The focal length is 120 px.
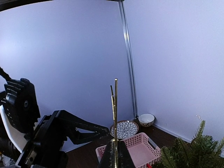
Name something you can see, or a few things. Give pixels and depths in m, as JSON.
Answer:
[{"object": "small bowl", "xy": [146, 119], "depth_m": 0.827}, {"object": "patterned plate", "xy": [124, 128], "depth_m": 0.811}]

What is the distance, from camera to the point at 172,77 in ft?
2.025

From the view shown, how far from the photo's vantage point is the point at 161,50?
633mm

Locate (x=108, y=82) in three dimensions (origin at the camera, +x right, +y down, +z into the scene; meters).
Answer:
(-0.037, -0.008, 0.810)

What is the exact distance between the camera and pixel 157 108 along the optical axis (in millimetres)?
775

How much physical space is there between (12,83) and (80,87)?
632 millimetres

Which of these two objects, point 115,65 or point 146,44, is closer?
point 146,44

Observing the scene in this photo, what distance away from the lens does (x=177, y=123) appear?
0.653 metres

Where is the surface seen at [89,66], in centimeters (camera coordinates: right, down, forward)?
(-15.2, -10.2, 71.8)

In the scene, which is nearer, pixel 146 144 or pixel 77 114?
pixel 146 144

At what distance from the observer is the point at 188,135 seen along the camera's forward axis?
0.585 meters

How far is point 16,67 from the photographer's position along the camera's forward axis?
1.576 ft

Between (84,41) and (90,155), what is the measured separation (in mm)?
686

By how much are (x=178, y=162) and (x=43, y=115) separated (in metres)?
0.690

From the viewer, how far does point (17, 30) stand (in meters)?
0.447

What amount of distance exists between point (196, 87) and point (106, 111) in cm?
60.8

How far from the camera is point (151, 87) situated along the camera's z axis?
77.7cm

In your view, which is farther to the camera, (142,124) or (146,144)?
(142,124)
